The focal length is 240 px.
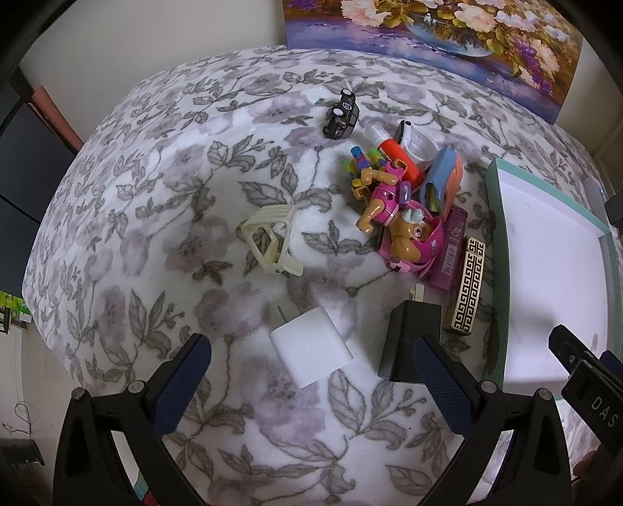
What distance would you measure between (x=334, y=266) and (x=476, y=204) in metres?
0.160

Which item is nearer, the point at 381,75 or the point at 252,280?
the point at 252,280

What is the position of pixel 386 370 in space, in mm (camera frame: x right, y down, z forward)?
(48, 65, 135)

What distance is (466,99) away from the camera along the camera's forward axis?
0.245m

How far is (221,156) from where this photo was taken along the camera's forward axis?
23.5 cm

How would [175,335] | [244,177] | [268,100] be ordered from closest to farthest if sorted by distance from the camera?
[175,335] < [244,177] < [268,100]

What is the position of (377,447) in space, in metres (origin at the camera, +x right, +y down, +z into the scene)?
(0.050, 0.136, 0.137)

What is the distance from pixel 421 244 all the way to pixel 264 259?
10.5cm

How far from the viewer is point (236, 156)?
23.3 cm

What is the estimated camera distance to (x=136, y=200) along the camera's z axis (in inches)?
9.16

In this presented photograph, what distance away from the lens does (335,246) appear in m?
0.190

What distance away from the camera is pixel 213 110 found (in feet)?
0.894

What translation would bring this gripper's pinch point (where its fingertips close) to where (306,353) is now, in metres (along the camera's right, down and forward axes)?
(-0.002, 0.019, 0.012)

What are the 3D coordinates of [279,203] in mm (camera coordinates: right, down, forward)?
(-28, -57, 207)

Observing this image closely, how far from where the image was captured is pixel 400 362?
0.123m

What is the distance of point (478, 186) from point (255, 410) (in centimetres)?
29.7

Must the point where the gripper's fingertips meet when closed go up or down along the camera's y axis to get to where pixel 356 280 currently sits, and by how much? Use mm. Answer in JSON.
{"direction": "up", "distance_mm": 25}

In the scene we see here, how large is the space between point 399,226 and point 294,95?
0.732 ft

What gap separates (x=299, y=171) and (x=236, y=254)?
0.099 metres

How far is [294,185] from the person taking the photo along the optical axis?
0.212m

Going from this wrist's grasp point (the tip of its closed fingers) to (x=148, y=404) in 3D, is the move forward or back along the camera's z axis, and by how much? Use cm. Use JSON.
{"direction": "back", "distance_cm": 7.6}

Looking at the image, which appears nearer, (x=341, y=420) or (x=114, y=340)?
(x=341, y=420)

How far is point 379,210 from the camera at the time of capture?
6.16 inches

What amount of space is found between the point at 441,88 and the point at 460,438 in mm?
449

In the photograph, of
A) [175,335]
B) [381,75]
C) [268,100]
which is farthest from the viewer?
[381,75]

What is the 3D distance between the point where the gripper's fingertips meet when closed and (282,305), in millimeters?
53

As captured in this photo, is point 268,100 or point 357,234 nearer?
point 357,234
